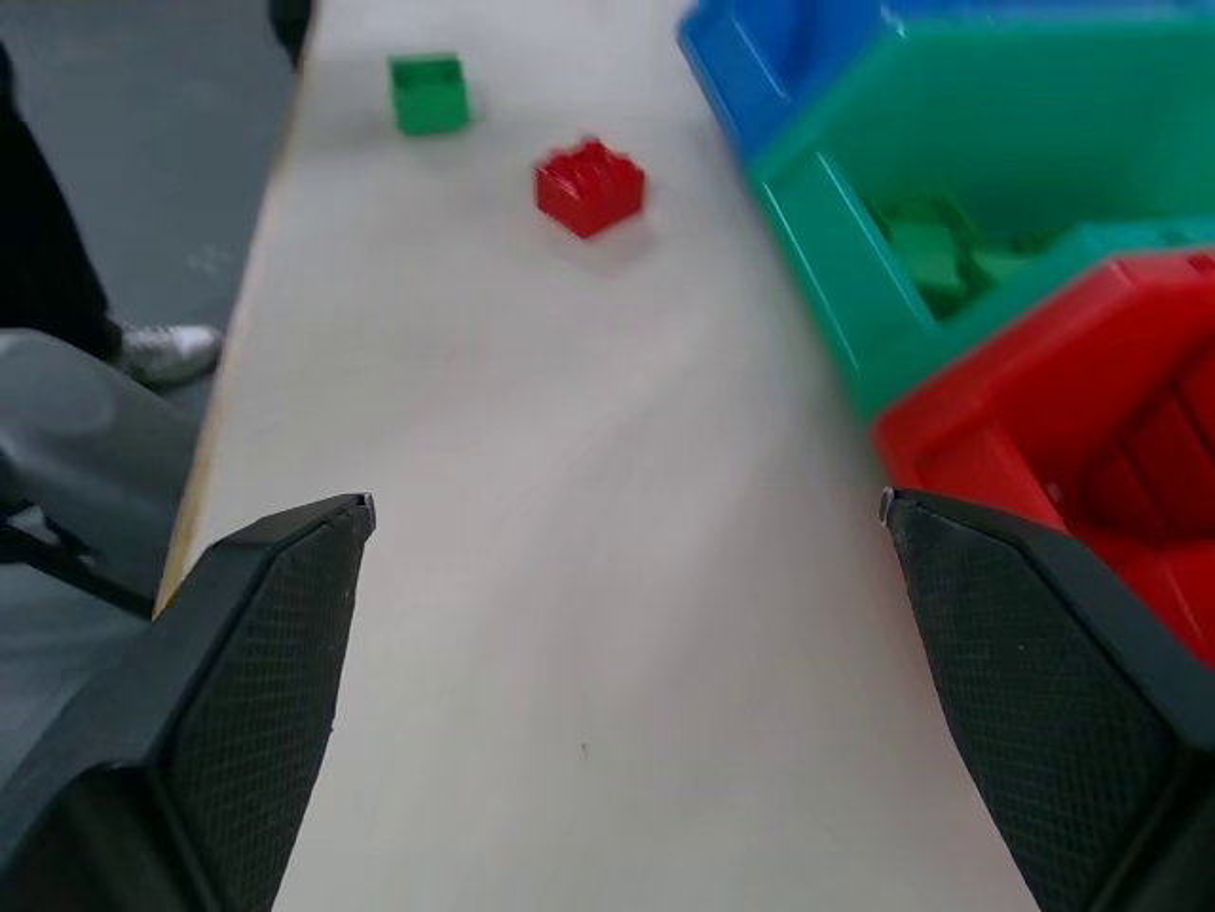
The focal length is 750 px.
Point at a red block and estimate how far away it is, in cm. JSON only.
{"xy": [589, 185], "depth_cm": 28.3}
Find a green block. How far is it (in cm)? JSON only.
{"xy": [428, 80], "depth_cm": 32.6}
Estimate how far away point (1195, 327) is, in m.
0.170
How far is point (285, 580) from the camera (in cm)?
7.4
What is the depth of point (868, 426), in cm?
20.3
